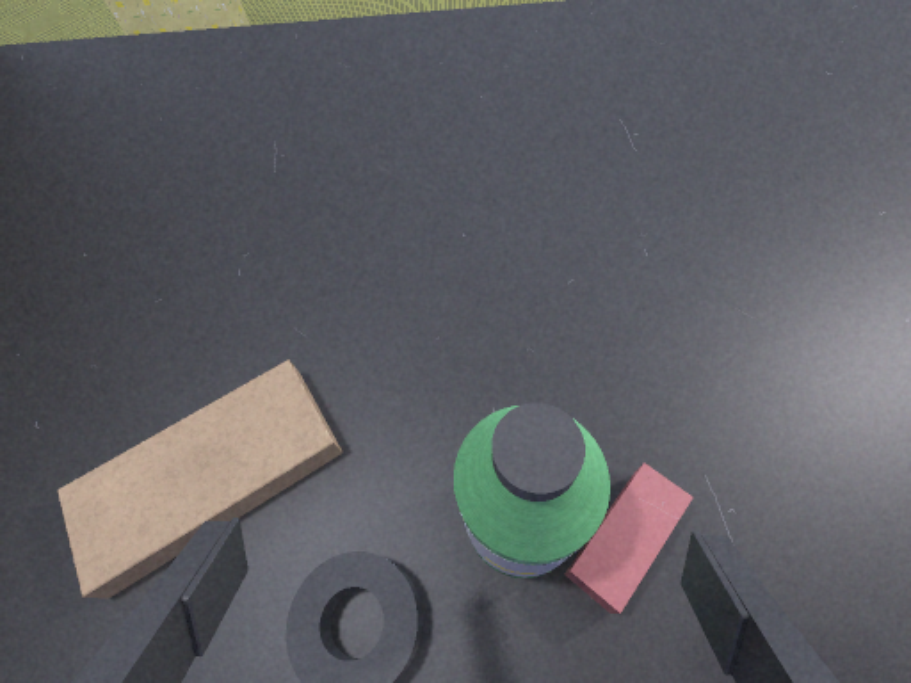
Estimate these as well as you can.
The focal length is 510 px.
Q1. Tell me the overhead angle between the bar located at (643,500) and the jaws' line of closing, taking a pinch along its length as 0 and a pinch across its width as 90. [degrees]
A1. 51 degrees.

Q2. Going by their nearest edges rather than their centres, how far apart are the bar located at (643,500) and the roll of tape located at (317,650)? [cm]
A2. 7.8cm.

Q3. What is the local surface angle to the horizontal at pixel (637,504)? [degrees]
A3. 0 degrees.

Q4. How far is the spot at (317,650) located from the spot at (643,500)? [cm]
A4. 17.8cm.

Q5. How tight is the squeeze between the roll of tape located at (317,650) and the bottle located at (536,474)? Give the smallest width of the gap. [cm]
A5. 3.7cm.

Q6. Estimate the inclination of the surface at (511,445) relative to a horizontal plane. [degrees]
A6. 0 degrees.

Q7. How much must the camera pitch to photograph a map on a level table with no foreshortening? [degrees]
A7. 29 degrees.

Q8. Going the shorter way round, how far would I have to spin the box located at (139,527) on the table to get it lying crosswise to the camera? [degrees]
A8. 33 degrees.

